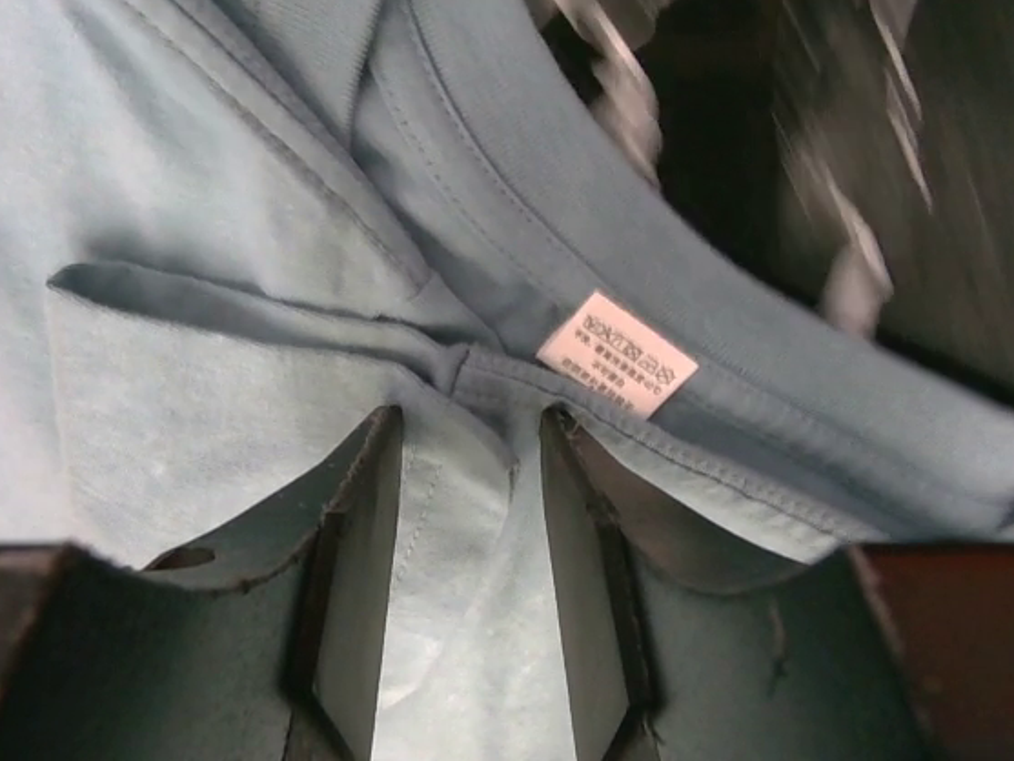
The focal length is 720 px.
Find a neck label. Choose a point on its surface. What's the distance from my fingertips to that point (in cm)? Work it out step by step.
Where the fingertips would meet: at (468, 425), depth ≈ 14.9 cm
Neck label: at (616, 354), depth ≈ 14.0 cm
Ahead = object depth - fingertip depth = 14.0 - 14.9 = -0.9 cm
Right of the fingertips ≈ 2.9 cm
Down from the fingertips ≈ -1.5 cm
Straight-line distance = √(ahead² + right² + down²) = √((-0.9)² + 2.9² + (-1.5)²) = 3.4 cm
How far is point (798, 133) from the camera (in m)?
0.117
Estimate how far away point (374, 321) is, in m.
0.147
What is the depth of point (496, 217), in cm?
13.6
